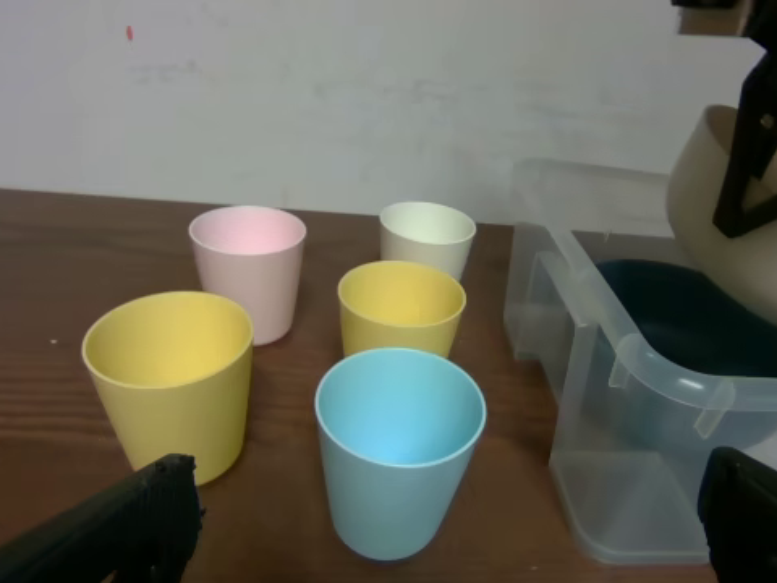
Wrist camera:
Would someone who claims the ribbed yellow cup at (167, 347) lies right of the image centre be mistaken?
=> yes
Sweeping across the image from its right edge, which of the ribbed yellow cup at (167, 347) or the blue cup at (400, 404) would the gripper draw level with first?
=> the blue cup
